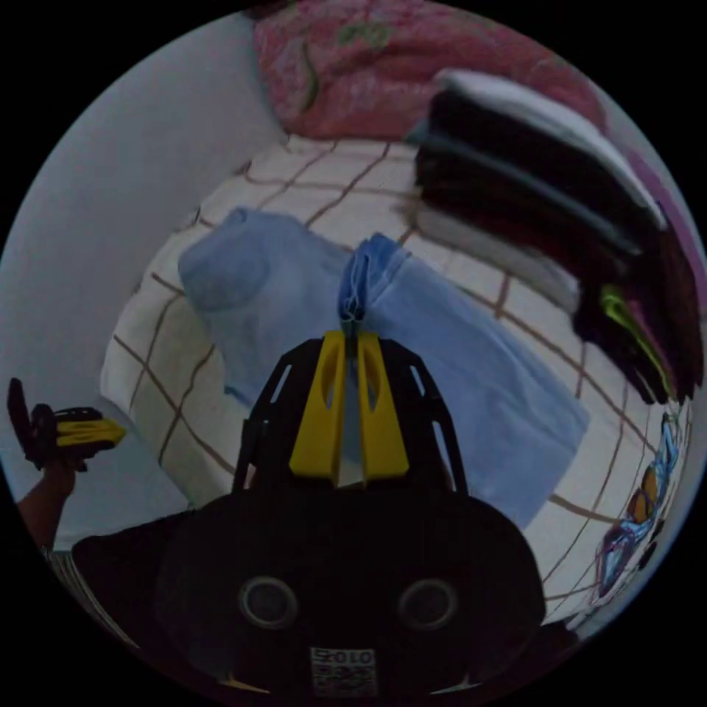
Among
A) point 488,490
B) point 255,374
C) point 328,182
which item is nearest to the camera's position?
point 488,490

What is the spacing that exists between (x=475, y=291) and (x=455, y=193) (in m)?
0.17

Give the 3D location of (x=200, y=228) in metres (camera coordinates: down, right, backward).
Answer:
(-0.417, -0.486, -0.463)

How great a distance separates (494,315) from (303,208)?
51.3 centimetres

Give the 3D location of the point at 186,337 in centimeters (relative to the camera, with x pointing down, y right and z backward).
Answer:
(-5.3, -37.4, -36.9)

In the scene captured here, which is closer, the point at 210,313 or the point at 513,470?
the point at 513,470

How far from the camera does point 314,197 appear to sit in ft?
1.50

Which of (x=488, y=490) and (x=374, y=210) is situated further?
(x=374, y=210)

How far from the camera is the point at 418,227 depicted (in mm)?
380

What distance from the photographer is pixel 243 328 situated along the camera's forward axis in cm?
33.5

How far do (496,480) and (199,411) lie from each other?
0.52 meters

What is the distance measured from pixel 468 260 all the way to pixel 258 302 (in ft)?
1.32

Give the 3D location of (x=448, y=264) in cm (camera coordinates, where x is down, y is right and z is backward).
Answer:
(-18.4, 17.6, -34.6)

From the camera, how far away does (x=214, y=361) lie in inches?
13.61

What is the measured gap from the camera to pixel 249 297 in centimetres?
34.5

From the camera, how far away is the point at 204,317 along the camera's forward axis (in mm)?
359

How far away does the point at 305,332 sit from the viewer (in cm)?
30.6

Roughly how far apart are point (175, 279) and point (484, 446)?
779 millimetres

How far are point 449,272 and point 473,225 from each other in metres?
0.10

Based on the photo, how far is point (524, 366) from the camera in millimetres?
261

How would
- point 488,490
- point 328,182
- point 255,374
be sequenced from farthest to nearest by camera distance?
point 328,182 → point 255,374 → point 488,490

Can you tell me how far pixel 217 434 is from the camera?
314mm

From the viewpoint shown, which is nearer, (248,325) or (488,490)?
(488,490)
